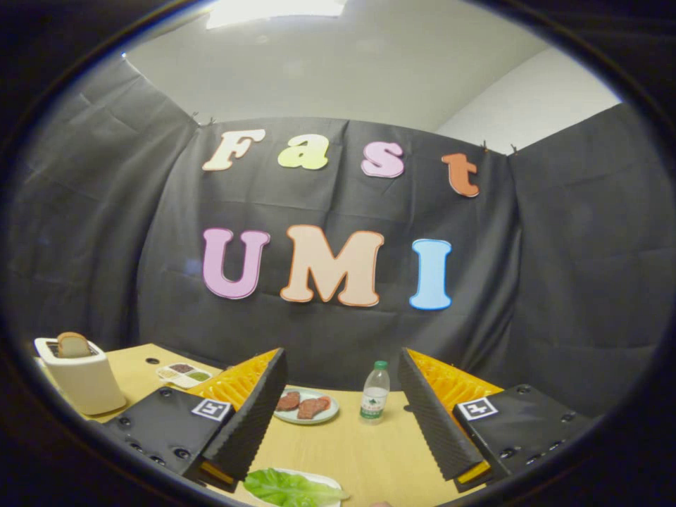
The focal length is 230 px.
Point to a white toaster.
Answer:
[81,380]

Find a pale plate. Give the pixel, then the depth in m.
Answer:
(310, 415), 0.449 m

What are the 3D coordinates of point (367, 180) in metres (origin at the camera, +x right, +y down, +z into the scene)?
(0.119, -0.351, 0.919)

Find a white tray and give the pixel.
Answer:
(325, 480)

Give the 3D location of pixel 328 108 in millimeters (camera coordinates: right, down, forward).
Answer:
(-113, -1570, 1762)

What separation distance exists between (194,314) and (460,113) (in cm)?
256.1

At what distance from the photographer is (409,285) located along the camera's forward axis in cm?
81.9

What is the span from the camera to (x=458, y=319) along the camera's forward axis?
0.760 m

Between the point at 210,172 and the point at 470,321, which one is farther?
the point at 210,172

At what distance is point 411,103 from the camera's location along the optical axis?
63.45 inches

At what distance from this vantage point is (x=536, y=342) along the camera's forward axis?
22.58 inches

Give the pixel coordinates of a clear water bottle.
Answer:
(374, 392)

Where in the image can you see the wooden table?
[372, 451]

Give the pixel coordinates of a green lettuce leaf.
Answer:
[288, 488]

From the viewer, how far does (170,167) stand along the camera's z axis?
959 mm

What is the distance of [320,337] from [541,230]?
40.80 inches

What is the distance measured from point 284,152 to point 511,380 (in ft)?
5.043

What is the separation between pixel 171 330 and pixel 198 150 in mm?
1054

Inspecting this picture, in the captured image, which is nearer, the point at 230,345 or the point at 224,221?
the point at 230,345

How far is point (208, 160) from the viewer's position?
3.190 feet

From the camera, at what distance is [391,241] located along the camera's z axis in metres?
0.857

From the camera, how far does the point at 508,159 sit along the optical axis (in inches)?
36.21

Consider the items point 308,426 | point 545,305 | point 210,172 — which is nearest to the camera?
point 308,426
